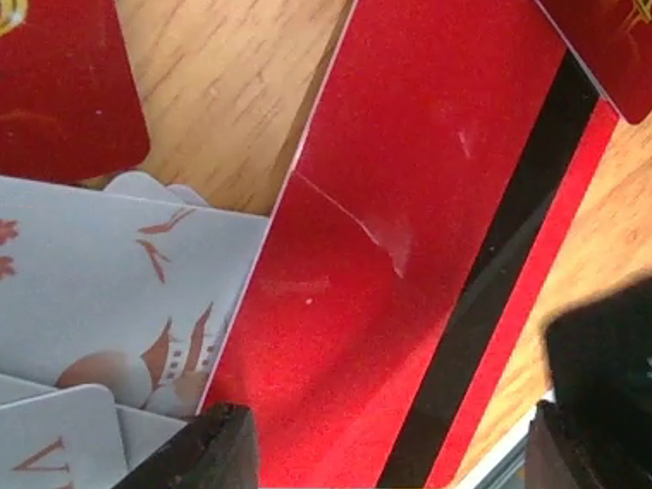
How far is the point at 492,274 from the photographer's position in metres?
0.11

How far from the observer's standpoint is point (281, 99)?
8.7 centimetres

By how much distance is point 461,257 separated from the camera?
108 mm

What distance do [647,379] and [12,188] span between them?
80 mm

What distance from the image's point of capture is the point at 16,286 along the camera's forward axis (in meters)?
0.08

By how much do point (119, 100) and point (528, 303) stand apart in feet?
0.25

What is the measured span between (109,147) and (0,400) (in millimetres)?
35

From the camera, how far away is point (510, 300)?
117mm

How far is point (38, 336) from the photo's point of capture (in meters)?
0.09

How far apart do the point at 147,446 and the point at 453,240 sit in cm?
5.4

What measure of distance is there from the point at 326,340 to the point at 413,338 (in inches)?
0.63

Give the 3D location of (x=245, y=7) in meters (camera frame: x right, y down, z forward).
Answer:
(-0.010, -0.028, 0.080)

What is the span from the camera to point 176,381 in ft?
0.32

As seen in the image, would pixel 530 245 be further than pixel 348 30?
Yes

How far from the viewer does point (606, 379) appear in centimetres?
8.8

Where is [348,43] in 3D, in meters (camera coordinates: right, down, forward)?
(0.003, -0.026, 0.086)

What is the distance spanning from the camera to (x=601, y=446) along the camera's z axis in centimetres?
7.7

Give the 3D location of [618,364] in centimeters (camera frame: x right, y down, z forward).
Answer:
(3.8, 1.6, 8.6)

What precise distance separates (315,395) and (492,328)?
33 mm
